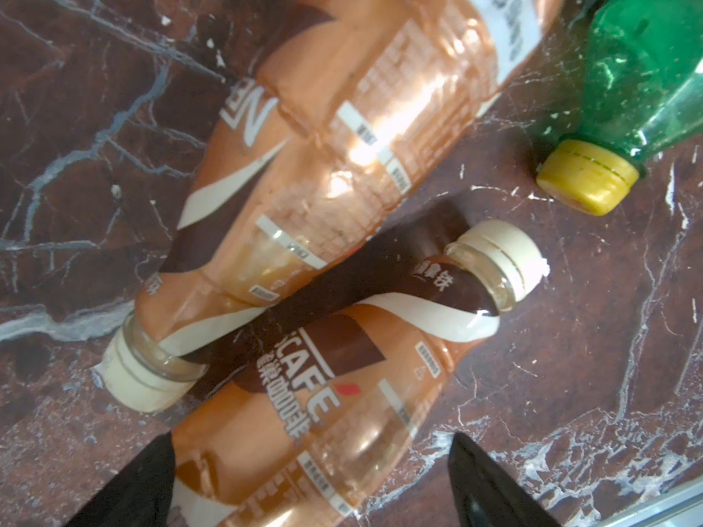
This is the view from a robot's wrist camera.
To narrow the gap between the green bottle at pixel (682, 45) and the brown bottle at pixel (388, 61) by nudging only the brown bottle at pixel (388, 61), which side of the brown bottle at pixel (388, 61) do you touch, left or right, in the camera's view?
left
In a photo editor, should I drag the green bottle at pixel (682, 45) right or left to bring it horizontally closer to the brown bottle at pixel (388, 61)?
left
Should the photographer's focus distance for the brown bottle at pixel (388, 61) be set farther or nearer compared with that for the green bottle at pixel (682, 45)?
nearer
